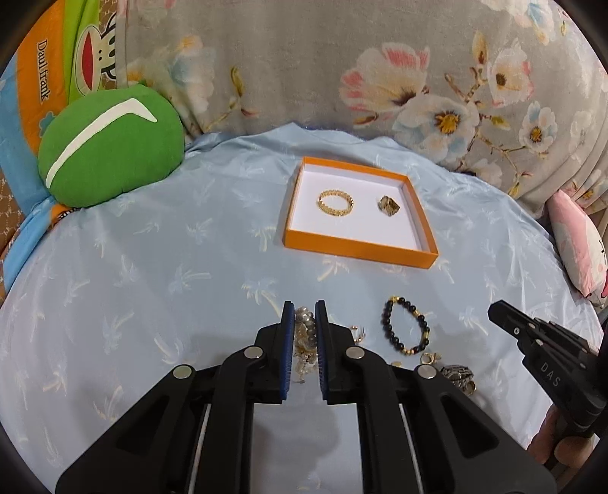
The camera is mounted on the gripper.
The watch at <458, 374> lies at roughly 17.0 centimeters from the camera.
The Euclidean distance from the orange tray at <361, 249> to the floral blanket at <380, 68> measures 37.1 centimeters.
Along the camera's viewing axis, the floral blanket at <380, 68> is 34.7 centimeters out.
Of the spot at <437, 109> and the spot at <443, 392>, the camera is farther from the spot at <437, 109>.
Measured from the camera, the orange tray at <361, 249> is 28.3 centimeters away.
